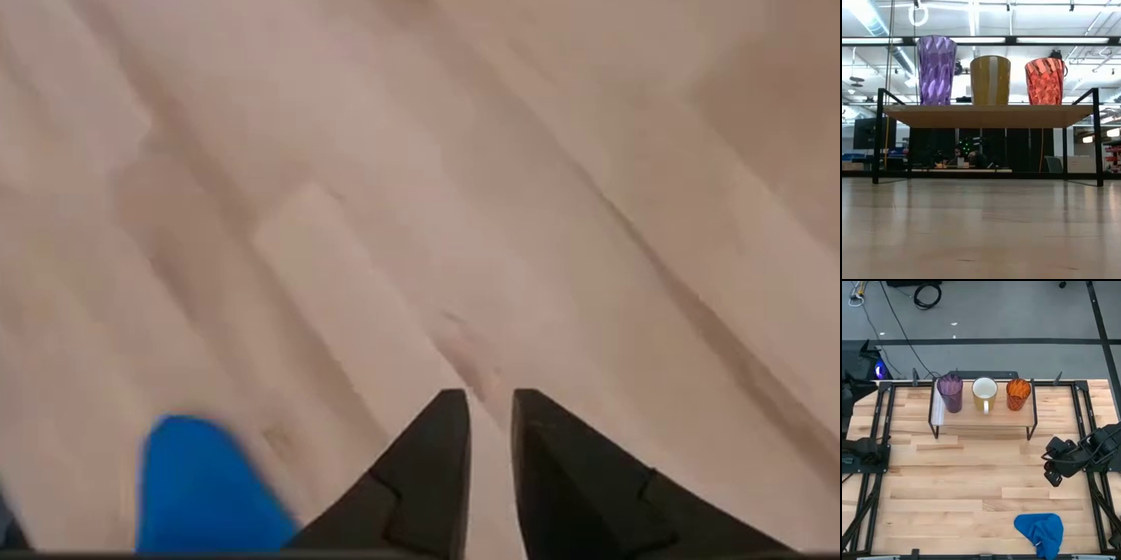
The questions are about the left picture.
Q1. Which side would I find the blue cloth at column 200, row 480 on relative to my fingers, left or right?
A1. Left, that's it.

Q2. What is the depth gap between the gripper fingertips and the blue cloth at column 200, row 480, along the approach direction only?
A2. Still 15.8cm.

